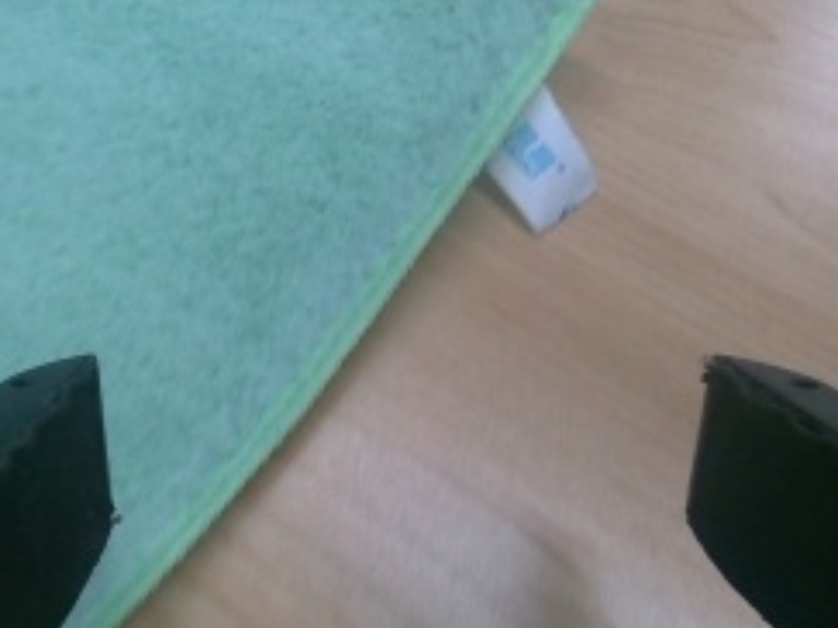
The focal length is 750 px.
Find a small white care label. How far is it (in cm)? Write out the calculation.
Location: (539, 167)
Edges: (515, 126), (576, 206)
Size in pixels = √((576 − 515)² + (206 − 126)²) = 101 px
Actual size ≈ 2.3 cm
Depth = focal length × actual size ÷ size in pixels = 750 × 2.3 ÷ 101 = 17.1 cm
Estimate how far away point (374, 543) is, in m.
0.13
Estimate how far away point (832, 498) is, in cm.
7.3
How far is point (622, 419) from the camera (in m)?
0.14
